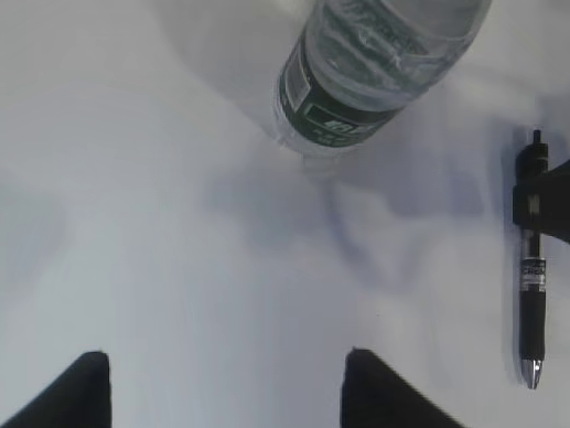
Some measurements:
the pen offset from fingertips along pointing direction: 19.4cm
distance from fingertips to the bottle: 13.2cm
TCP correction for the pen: right 16.8cm, up 0.7cm
